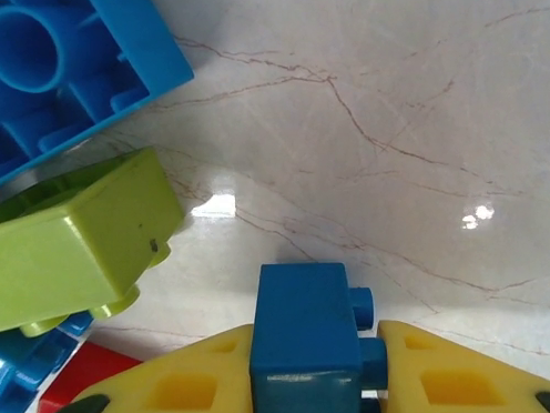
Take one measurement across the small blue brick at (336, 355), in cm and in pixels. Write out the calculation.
Physical size ~ 2.4 cm
Opposite edges: (251, 355), (385, 355)
Size in the image = 385 - 251 = 134 px
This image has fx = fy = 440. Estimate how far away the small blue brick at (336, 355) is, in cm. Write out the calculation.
Depth = focal length * physical size / size in the image = 440 * 2.4 / 134 = 7.9 cm
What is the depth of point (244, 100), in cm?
9.0
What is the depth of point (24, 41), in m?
0.070
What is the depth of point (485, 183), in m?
0.092
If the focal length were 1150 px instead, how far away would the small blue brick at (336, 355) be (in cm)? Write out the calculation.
Depth = focal length * physical size / size in the image = 1150 * 2.4 / 134 = 20.6 cm
